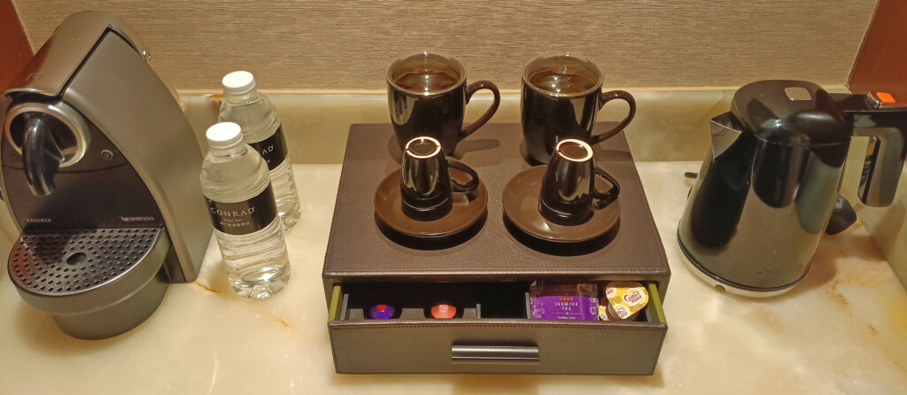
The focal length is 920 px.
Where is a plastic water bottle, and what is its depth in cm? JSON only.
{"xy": [243, 214], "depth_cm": 91.6}
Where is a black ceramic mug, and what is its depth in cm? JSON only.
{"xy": [564, 104], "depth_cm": 96.7}
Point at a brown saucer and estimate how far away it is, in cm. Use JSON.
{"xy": [544, 228], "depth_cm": 92.9}
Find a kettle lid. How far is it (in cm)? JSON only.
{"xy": [790, 113], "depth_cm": 87.2}
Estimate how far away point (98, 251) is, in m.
0.93
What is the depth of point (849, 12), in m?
1.08
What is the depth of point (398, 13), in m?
1.06
